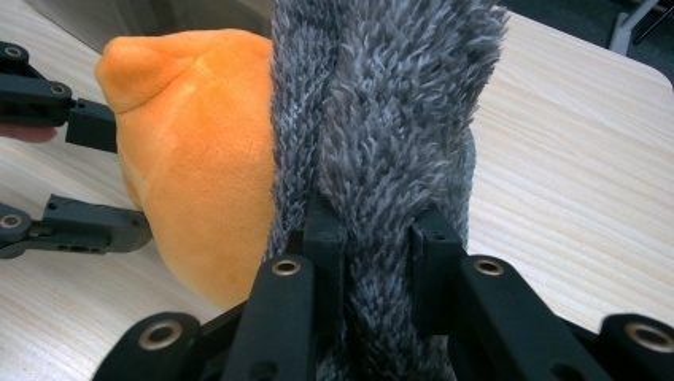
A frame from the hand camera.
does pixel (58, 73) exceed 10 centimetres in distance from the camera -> Yes
